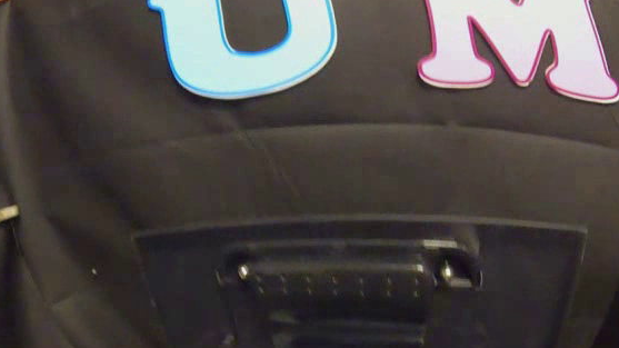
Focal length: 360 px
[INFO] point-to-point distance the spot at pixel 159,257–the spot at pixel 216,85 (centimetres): 37.8
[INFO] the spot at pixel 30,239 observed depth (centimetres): 67.5
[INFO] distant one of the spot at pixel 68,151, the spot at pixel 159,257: spot at pixel 68,151
